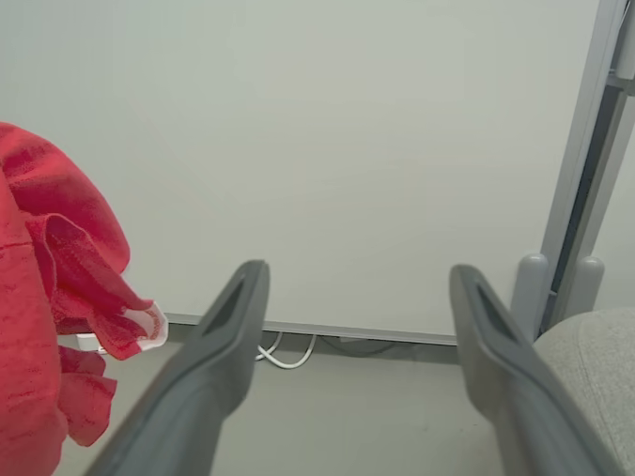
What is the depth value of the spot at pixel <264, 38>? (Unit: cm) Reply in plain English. The spot at pixel <264, 38> sits 57.2 cm from the camera.
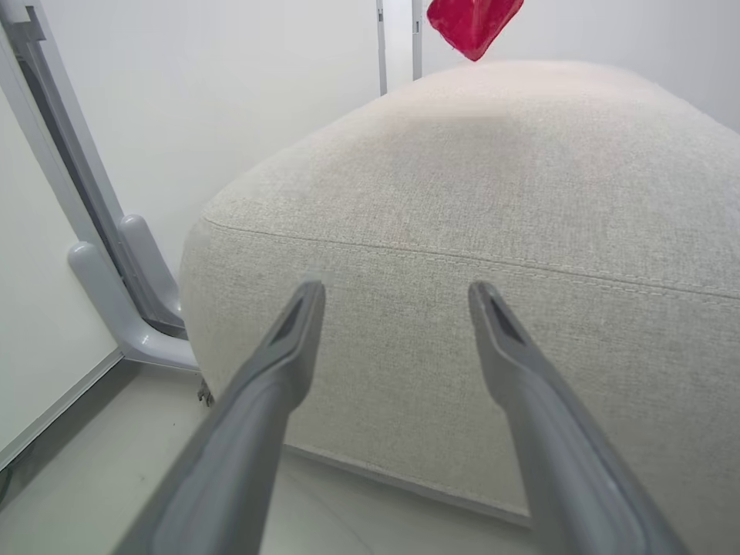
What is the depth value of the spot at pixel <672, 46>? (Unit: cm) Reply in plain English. The spot at pixel <672, 46> sits 96.2 cm from the camera.
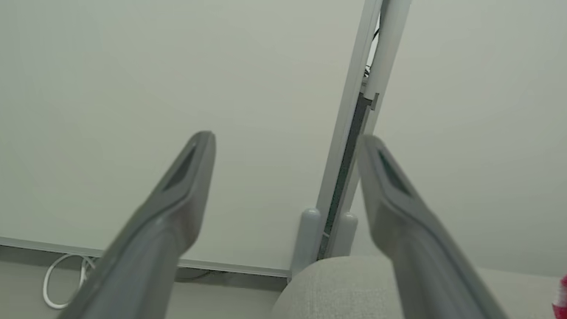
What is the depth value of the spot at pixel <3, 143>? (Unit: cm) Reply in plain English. The spot at pixel <3, 143> sits 66.4 cm from the camera.
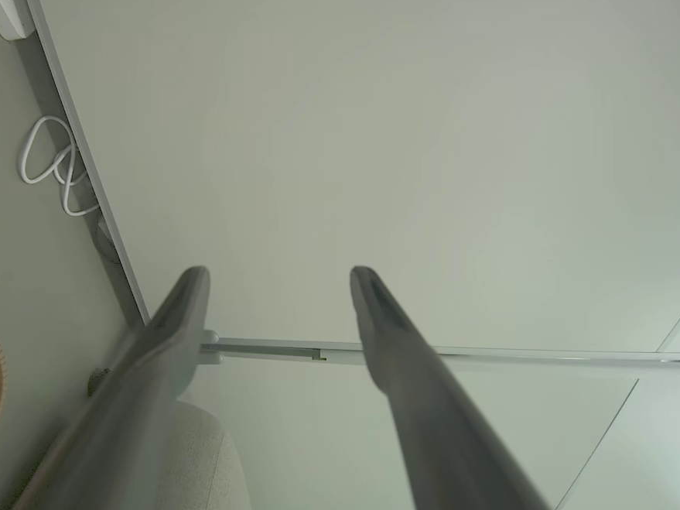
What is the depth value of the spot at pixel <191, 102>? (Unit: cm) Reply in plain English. The spot at pixel <191, 102> sits 58.6 cm from the camera.
